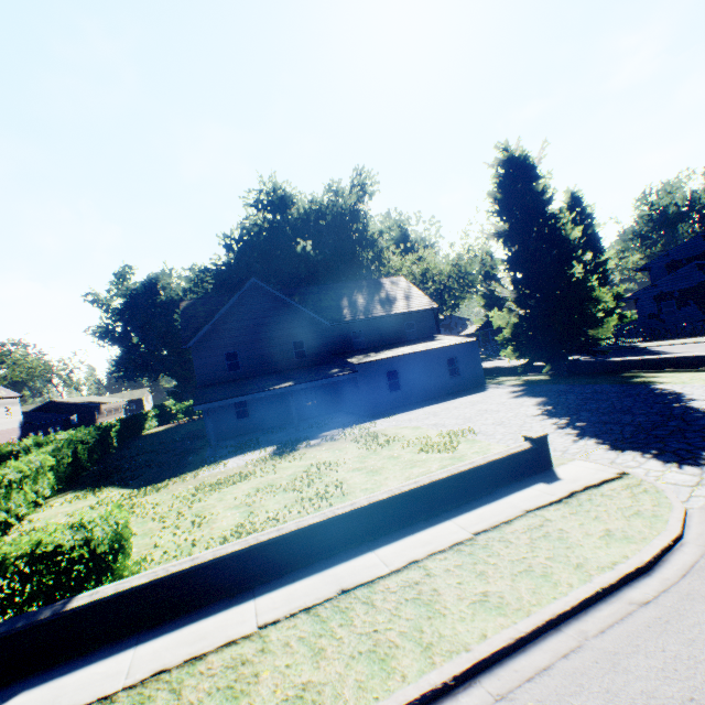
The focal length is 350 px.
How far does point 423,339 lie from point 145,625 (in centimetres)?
2635

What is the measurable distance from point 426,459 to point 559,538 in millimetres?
5890

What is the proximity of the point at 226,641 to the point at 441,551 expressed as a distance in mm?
3686

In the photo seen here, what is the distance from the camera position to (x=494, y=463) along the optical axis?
8.52m

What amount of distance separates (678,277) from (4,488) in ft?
164

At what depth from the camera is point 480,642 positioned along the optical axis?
429cm

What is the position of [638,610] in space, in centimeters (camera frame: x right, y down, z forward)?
(360, 326, 445)

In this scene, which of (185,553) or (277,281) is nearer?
(185,553)

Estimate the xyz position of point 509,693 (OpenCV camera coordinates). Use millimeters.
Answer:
(1666, 3619, 3742)

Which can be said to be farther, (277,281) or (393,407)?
(277,281)

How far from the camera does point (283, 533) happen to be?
266 inches

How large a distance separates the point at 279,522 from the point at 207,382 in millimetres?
18148

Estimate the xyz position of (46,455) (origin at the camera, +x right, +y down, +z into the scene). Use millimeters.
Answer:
(-14187, 4780, 16359)

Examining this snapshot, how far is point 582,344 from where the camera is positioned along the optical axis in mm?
22672

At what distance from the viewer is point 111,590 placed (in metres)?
5.81

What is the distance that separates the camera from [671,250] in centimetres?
4075

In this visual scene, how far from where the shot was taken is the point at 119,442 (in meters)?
32.0

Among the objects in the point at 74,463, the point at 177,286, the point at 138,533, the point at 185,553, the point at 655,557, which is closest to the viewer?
the point at 655,557

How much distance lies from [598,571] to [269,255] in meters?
41.4

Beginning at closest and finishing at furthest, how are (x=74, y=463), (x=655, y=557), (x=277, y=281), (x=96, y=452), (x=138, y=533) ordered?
(x=655, y=557) → (x=138, y=533) → (x=74, y=463) → (x=96, y=452) → (x=277, y=281)

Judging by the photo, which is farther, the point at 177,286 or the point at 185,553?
the point at 177,286

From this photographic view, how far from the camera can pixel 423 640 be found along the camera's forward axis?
4.48 metres

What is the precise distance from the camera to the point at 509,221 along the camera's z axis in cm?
2288
